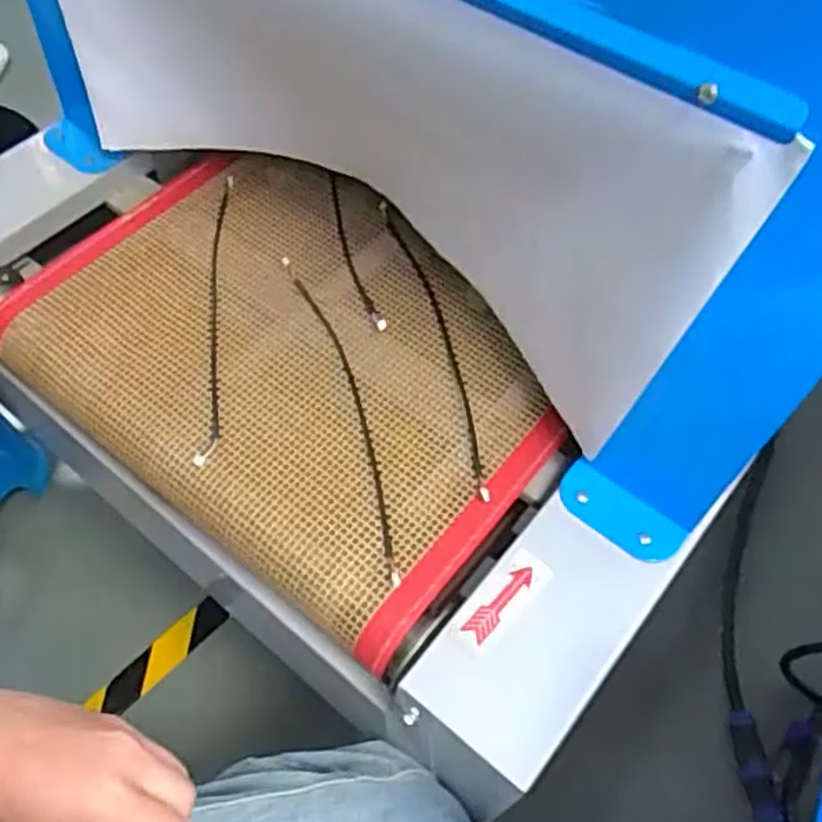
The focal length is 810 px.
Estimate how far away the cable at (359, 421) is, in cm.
56.0
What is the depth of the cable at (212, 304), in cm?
60.9
